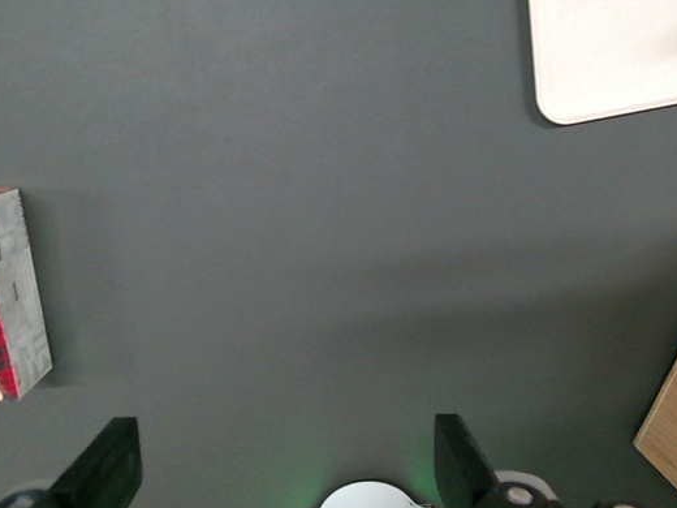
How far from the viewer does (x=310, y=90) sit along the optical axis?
55.8 cm

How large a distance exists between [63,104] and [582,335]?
0.680 m

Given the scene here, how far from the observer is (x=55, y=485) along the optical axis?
11.3 cm

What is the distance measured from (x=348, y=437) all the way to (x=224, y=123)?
1.422 ft

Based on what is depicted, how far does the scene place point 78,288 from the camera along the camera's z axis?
614 millimetres

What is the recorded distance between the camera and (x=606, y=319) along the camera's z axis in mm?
639

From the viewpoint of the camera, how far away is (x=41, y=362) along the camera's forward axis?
61.5 cm

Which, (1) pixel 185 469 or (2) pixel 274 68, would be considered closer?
(2) pixel 274 68

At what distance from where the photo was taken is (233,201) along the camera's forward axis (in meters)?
0.589

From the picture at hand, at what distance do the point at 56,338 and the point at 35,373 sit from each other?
4.9cm

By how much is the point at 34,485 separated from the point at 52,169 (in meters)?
0.451

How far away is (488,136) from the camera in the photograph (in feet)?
1.888

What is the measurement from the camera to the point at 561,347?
64.8cm

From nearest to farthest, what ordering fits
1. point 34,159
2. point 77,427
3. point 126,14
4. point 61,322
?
point 126,14
point 34,159
point 61,322
point 77,427

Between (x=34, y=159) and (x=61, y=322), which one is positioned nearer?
(x=34, y=159)

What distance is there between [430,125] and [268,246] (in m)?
0.233

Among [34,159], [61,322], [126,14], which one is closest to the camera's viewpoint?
[126,14]

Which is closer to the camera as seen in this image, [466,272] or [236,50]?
[236,50]

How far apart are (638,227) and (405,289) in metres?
0.284

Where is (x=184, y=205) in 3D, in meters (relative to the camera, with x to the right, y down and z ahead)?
(-0.182, -0.058, 0.589)

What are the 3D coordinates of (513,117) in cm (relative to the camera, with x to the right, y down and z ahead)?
(19.5, -15.2, 57.1)

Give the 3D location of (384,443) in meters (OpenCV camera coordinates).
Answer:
(0.062, 0.256, 0.682)

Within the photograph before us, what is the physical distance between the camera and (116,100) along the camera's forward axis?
55.5 cm
